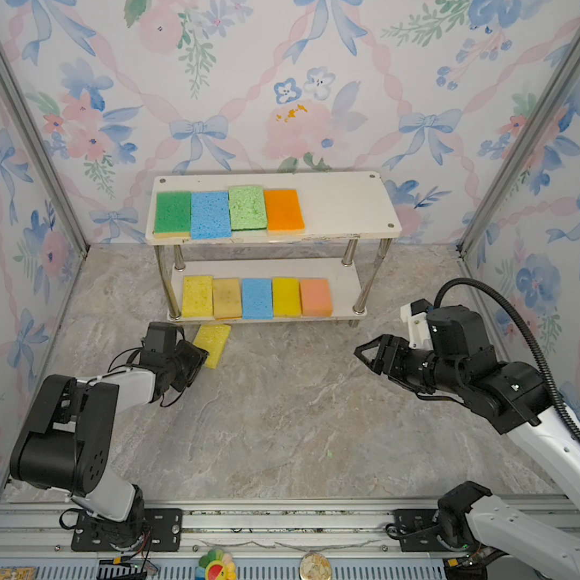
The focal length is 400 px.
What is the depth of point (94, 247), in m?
1.249
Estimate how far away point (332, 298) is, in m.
1.031
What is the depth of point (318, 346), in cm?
101.6
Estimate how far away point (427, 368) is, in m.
0.597
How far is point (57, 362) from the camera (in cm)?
98.6
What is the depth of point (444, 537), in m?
0.721
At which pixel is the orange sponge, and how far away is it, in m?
(284, 215), 0.778 m
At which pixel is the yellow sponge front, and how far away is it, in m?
(286, 300), 1.001 m
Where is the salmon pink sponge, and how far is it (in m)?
(316, 294), 1.012 m
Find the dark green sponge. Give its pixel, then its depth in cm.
(172, 215), 77.0 cm
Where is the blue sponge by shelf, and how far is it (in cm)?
(211, 215), 78.2 cm
